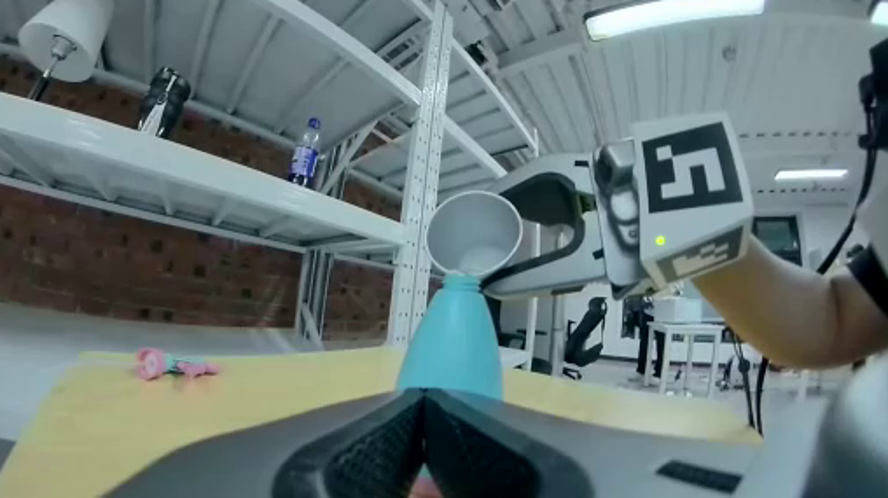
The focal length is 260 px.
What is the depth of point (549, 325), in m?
2.066
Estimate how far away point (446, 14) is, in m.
0.853
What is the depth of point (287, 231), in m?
0.793
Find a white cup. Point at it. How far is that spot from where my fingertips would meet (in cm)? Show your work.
Where the fingertips would meet: at (444, 379), depth ≈ 11.0 cm
White cup: at (476, 228), depth ≈ 22.0 cm
Ahead = object depth - fingertip depth = 22.0 - 11.0 = 11.0 cm
Right of the fingertips ≈ 3.4 cm
Down from the fingertips ≈ -7.9 cm
Distance = √(ahead² + right² + down²) = √(11.0² + 3.4² + (-7.9)²) = 14.0 cm
